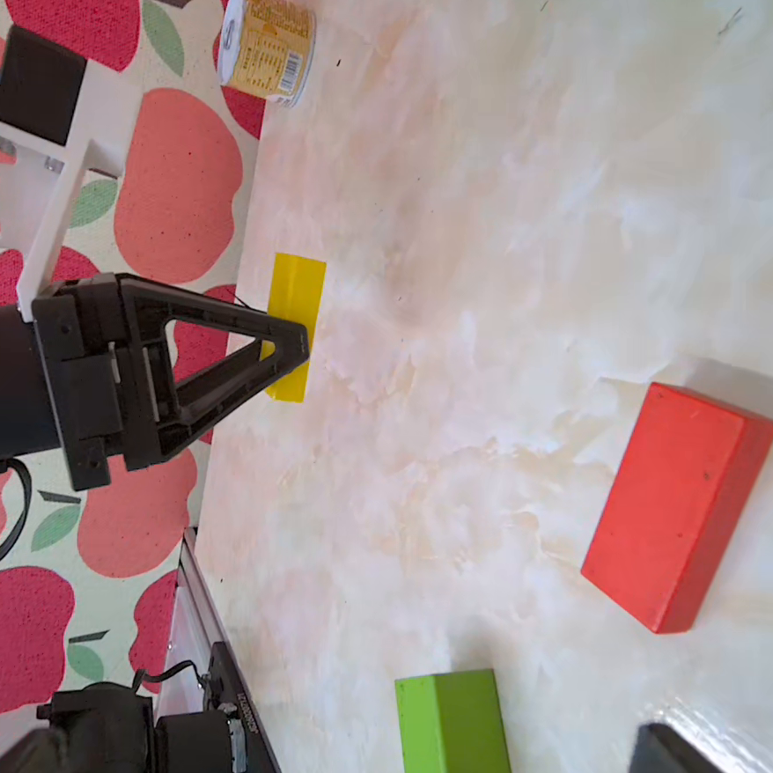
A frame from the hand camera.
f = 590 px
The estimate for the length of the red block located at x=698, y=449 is 6.0 centimeters.
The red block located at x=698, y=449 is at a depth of 15.7 centimeters.
